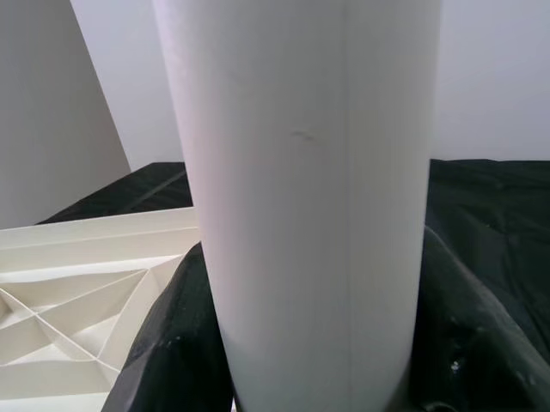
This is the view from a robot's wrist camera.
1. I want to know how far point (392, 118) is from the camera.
2.2 in
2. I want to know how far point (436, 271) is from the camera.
2.4 in
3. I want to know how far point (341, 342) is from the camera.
2.2 in
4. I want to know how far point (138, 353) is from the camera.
2.2 in
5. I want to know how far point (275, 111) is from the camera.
2.1 in
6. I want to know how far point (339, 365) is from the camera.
2.2 in
